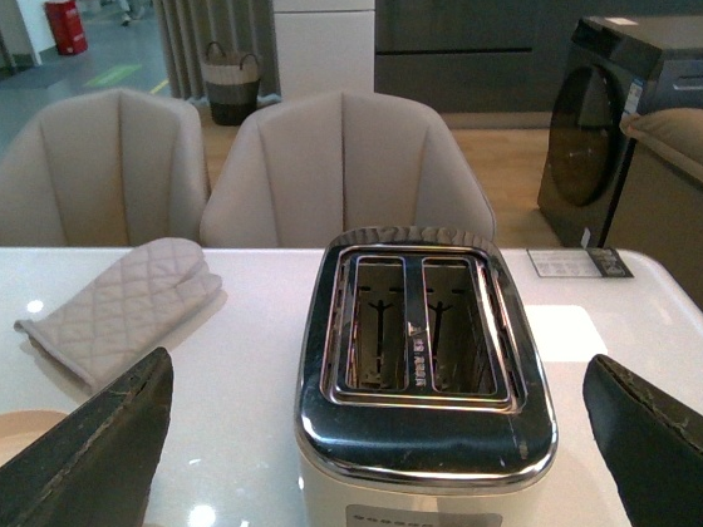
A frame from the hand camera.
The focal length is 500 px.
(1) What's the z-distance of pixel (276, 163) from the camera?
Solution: 34.6 in.
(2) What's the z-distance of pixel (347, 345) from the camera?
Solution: 13.1 in.
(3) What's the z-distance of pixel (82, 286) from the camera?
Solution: 27.4 in.
